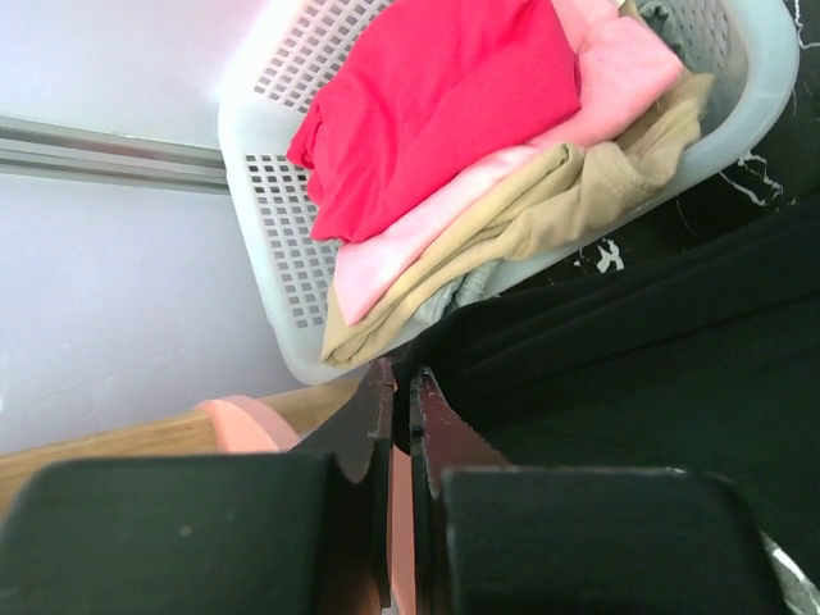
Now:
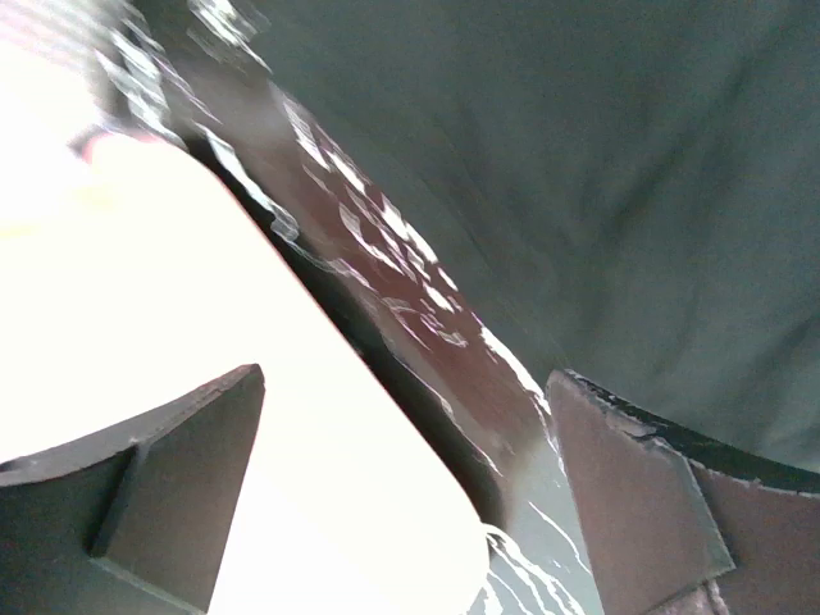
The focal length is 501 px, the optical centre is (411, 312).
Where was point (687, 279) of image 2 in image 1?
out of view
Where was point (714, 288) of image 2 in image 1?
out of view
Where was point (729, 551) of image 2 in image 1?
on the gripper
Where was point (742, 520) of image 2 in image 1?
on the gripper
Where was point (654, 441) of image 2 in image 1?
on the gripper
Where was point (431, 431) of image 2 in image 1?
out of view
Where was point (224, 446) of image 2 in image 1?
on the gripper
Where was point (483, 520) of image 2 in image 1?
out of view
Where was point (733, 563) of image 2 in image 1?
on the gripper
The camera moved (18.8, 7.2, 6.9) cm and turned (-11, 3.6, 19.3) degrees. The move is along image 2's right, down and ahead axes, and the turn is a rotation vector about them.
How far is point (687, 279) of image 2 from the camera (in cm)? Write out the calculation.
In image 1: out of view, so can't triangulate
Depth by eye: about 19.0 cm
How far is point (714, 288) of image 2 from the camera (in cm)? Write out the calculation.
In image 1: out of view, so can't triangulate
Depth by eye: about 18.6 cm
